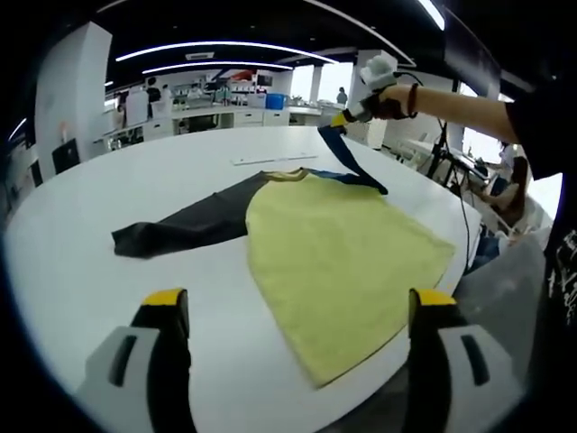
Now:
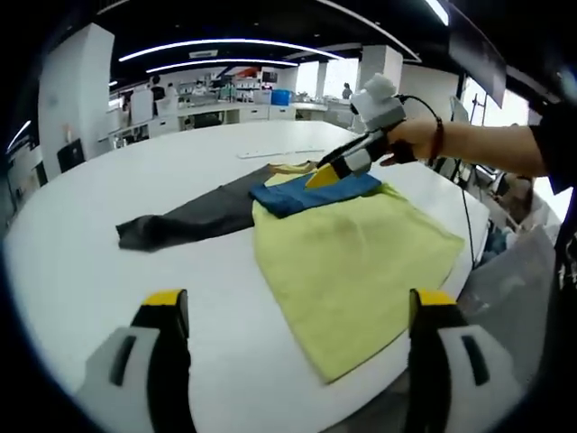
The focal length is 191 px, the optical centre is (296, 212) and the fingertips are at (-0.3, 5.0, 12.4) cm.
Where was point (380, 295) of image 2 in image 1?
[370, 301]
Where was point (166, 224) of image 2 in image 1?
[161, 231]
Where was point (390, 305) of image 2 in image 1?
[381, 311]
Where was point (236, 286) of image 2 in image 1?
[231, 293]
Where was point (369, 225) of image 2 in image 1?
[360, 232]
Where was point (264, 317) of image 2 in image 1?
[257, 323]
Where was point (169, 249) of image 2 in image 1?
[164, 256]
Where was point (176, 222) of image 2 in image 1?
[171, 229]
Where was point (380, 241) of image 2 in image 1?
[371, 248]
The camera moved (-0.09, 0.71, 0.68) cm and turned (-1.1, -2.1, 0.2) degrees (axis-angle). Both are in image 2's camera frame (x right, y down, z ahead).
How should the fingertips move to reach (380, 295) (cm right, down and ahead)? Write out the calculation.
Match in image 1: (370, 301)
Lens distortion: too large to triangulate
Depth ≈ 20.0 cm
Right of the camera ≈ 10.1 cm
Down from the camera ≈ 10.0 cm
Offset = (right, down, depth) - fingertips = (10.1, 10.0, 20.0) - (-0.3, 5.0, 12.4) = (10.4, 5.0, 7.6) cm
Is that point where the fingertips would close? no
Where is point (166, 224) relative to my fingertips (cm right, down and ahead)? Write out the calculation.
Match in image 1: (161, 231)
Lens distortion: too large to triangulate
Depth ≈ 23.2 cm
Right of the camera ≈ -19.1 cm
Down from the camera ≈ 1.7 cm
Offset = (right, down, depth) - fingertips = (-19.1, 1.7, 23.2) - (-0.3, 5.0, 12.4) = (-18.8, -3.3, 10.8) cm
Is that point where the fingertips would close? no
